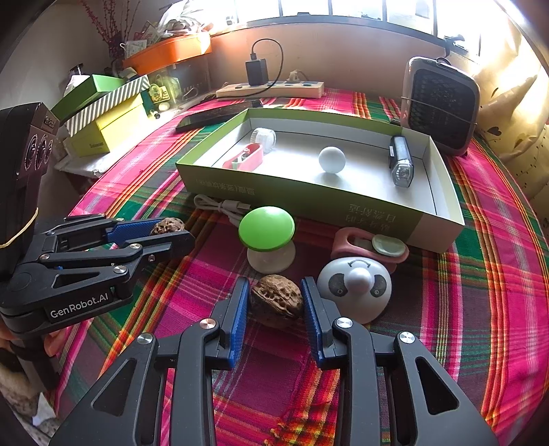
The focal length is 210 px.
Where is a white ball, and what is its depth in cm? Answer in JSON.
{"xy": [331, 159], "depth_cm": 18.3}
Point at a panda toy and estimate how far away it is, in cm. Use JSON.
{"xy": [355, 288], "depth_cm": 10.4}
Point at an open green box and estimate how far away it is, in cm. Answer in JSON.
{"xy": [308, 202], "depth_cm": 14.7}
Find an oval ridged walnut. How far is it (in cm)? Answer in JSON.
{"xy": [277, 301], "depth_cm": 10.2}
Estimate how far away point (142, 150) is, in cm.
31.0
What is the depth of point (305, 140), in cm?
24.1
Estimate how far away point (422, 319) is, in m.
0.102
